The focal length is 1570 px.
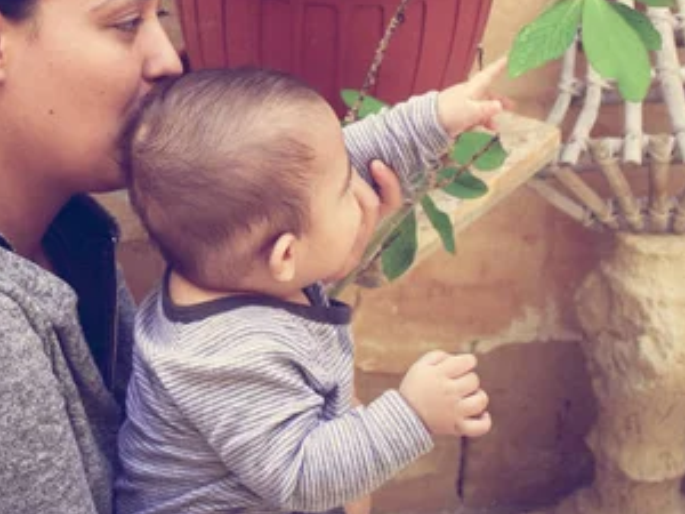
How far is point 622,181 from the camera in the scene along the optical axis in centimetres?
217

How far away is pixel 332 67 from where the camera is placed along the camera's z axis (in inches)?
66.4

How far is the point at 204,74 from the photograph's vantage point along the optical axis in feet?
4.68

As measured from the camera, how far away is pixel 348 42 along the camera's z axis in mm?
1668

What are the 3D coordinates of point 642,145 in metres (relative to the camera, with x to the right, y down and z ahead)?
(0.41, -0.15, 2.14)

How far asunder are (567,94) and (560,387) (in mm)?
575

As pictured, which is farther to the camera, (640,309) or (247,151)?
(640,309)

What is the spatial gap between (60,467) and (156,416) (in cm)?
16

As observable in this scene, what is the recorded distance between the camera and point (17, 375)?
1301 mm

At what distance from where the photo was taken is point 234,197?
1.38 m

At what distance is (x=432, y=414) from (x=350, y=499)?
4.3 inches

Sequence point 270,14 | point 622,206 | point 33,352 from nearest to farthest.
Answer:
point 33,352 → point 270,14 → point 622,206

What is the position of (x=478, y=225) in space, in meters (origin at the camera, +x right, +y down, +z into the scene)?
(0.21, -0.05, 2.39)

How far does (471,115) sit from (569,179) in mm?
652

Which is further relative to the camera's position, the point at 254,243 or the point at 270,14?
the point at 270,14

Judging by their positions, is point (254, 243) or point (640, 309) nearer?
point (254, 243)

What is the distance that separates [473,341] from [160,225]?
1147 millimetres

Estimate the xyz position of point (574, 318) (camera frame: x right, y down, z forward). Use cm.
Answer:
(37, 10, 252)

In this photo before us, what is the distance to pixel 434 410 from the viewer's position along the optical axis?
1.39 m

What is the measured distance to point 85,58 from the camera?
4.65 ft

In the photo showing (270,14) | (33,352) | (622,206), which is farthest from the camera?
(622,206)

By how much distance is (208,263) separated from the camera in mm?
1430

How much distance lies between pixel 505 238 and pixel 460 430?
1.06 metres
